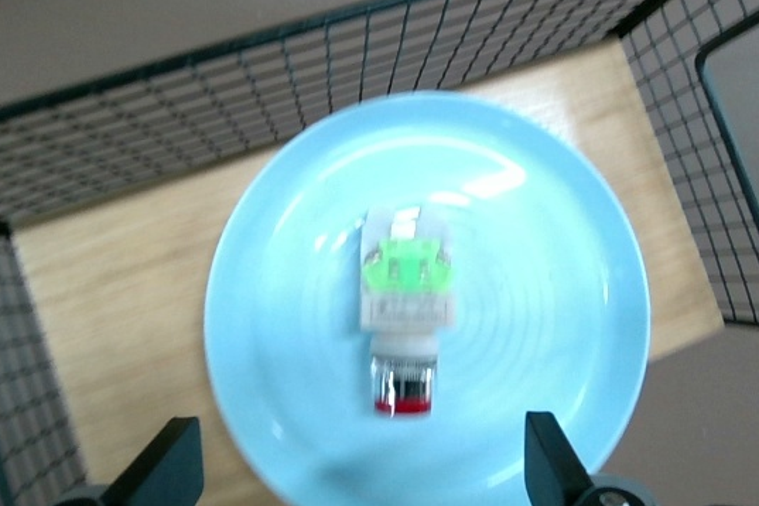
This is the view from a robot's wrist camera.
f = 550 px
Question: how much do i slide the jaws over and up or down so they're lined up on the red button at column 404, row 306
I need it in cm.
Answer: right: 1.2 cm; up: 2.4 cm

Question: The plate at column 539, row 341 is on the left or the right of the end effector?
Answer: right

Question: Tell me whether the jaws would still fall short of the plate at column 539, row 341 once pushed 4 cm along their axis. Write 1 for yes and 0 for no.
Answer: 1

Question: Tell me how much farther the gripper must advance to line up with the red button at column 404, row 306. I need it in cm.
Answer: 5.3 cm

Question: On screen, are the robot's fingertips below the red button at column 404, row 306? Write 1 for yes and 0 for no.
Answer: 1

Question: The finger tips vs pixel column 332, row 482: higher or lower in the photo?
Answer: higher

